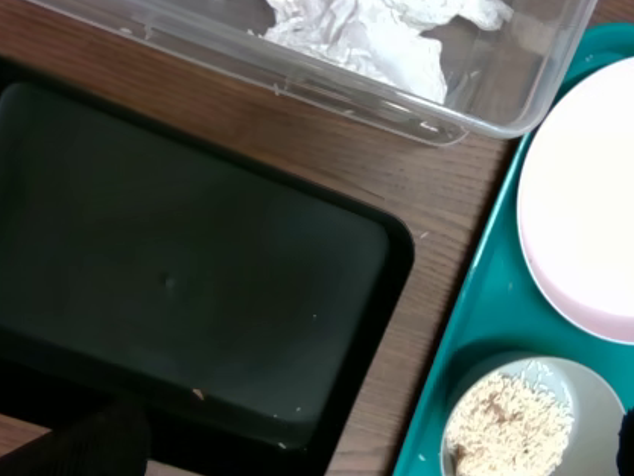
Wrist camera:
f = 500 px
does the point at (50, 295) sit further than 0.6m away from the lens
No.
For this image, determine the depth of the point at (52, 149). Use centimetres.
32cm.
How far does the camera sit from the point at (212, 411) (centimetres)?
34cm.
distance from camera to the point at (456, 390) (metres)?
0.32m.
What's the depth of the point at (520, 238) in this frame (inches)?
12in.
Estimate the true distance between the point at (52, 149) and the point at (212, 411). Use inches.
7in.
